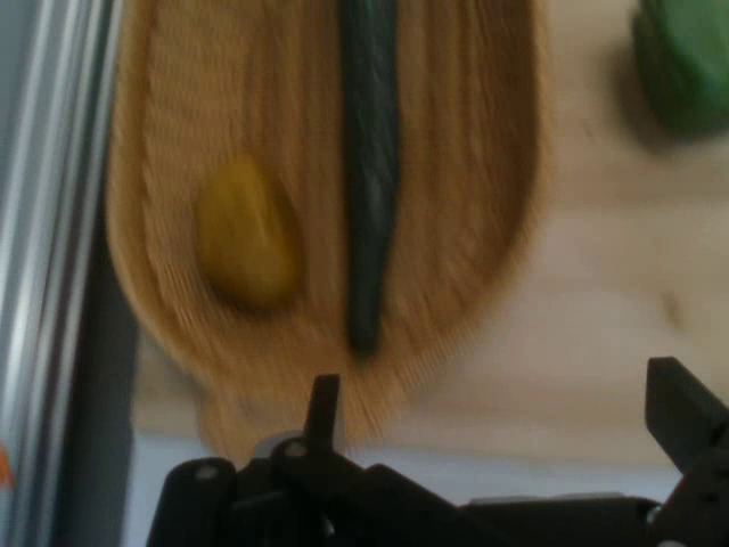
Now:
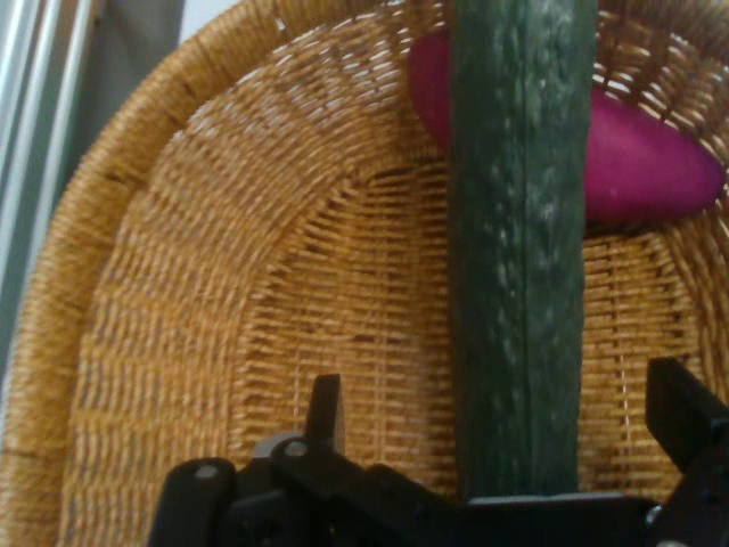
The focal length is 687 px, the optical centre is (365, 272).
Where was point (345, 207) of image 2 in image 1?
out of view
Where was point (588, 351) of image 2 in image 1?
[421, 44]
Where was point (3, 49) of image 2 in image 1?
out of view
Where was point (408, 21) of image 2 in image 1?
out of view
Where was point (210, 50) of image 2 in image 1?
out of view
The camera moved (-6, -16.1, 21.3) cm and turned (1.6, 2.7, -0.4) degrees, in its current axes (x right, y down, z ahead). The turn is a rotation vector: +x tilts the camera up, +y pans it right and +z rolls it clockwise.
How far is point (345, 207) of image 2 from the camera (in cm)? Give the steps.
In image 1: out of view, so can't triangulate
Estimated depth ≈ 27.2 cm
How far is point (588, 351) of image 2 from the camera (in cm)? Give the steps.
In image 1: (421, 44)
Lens distortion: small
Corrected for the turn = (421, 44) rotated by (-1.6, -2.7, 0.4) degrees = (390, 66)
Shift in y = 66 - 351 = -285 px
Pixels from centre = 66 - 272 = -206 px
Depth = (focal length * move down - pixels from centre * move ahead) / shift = (687 * (-16.1) - (-206) * 21.3) / (-285) = (-11060.7 - (-4387.8)) / (-285) = -6672.9 / (-285) = 23.4 cm
